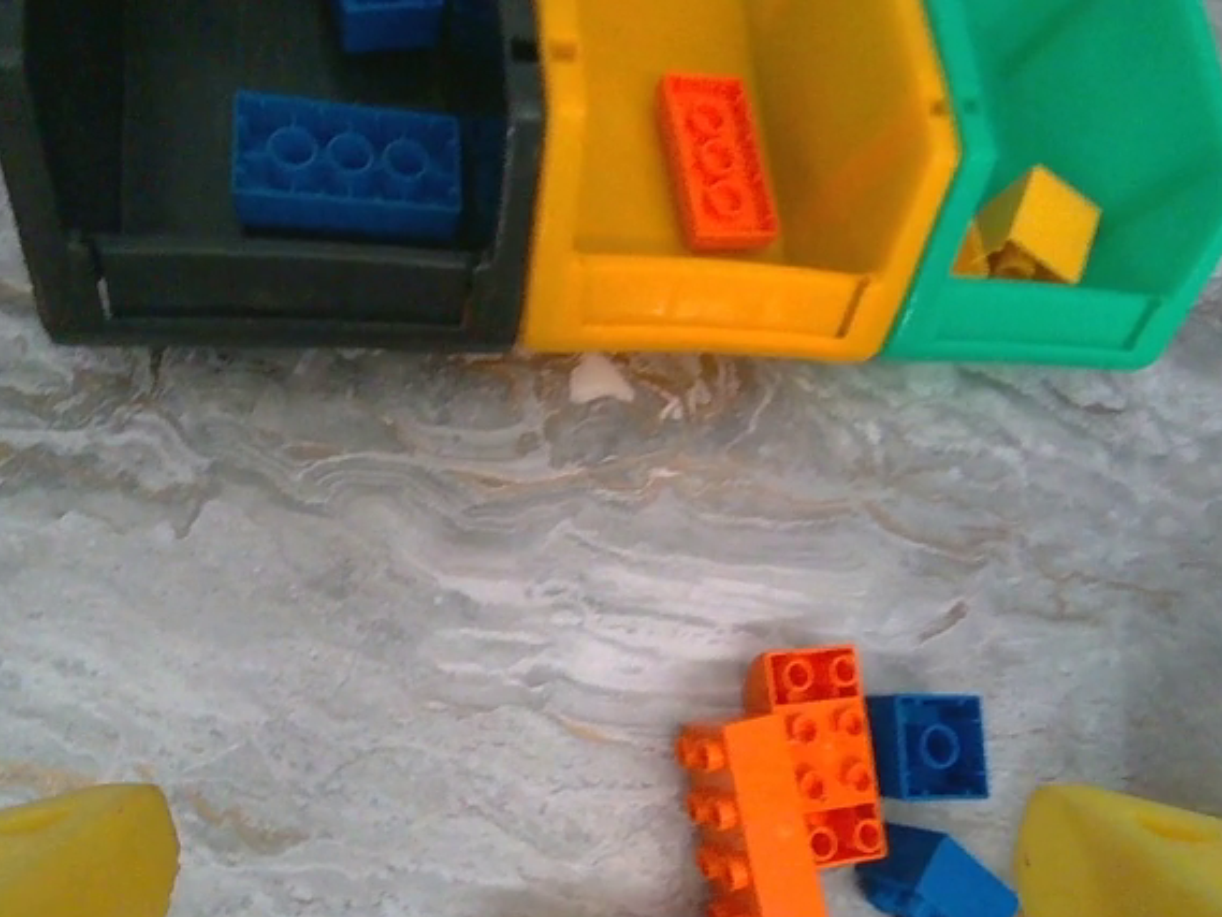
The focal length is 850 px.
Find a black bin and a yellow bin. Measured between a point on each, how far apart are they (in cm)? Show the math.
Black bin: at (273, 282), depth ≈ 21.5 cm
Yellow bin: at (722, 301), depth ≈ 25.1 cm
Offset across the image ≈ 12.1 cm
Depth offset = 25.1 - 21.5 = 3.6 cm
Straight-line distance = sqrt(offset across the image^2 + depth offset^2) = sqrt(12.1^2 + 3.6^2) = 12.6 cm
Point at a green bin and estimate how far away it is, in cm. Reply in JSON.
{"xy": [1023, 323], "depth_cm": 28.7}
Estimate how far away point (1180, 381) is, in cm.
35.7
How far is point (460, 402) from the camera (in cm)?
26.4
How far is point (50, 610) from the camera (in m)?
0.22
